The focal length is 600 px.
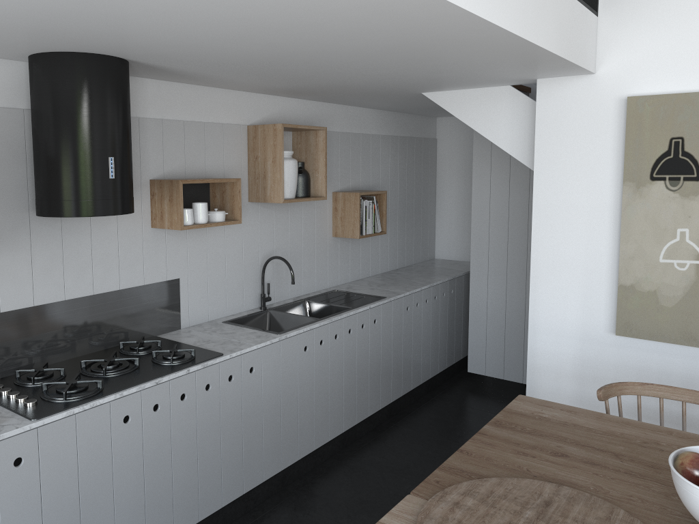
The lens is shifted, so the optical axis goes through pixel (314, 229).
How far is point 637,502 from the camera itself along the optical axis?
5.47 ft

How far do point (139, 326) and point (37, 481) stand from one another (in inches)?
43.2

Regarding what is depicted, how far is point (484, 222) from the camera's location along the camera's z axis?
15.8ft

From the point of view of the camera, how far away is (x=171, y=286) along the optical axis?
3407 mm

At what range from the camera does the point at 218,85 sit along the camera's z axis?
3.51m

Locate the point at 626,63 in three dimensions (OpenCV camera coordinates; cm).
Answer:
(158, -84, 305)

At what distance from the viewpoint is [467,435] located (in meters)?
4.08

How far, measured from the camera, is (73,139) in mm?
2489

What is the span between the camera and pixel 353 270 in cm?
490

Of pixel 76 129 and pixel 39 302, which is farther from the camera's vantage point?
pixel 39 302

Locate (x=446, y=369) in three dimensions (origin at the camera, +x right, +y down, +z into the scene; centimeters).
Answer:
(112, 118, 510)

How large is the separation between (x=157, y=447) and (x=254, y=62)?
1.78 meters

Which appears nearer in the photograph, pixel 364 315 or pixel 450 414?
pixel 364 315

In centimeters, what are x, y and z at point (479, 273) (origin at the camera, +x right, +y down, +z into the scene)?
(134, 36, 489)

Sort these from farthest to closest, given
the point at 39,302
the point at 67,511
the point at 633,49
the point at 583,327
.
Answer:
the point at 583,327, the point at 633,49, the point at 39,302, the point at 67,511

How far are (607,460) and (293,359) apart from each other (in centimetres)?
184

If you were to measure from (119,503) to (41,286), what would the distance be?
1029 millimetres

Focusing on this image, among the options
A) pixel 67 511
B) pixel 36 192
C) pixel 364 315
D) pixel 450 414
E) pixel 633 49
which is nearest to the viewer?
pixel 67 511

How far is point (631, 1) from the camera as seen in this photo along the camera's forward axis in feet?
9.88

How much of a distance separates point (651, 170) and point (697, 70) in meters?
0.50

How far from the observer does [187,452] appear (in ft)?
9.24

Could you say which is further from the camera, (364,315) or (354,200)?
(354,200)

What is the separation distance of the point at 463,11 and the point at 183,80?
6.08 ft
